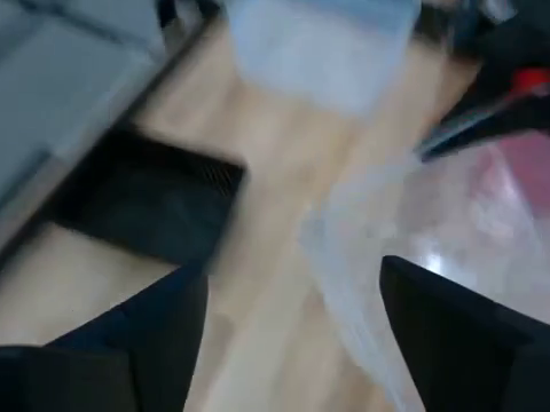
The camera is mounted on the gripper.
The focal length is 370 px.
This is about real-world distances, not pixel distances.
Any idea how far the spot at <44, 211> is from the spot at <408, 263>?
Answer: 13.6 in
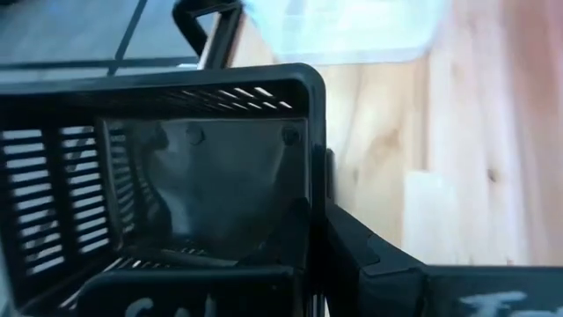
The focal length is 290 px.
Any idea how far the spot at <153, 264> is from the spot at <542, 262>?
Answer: 11.3 in
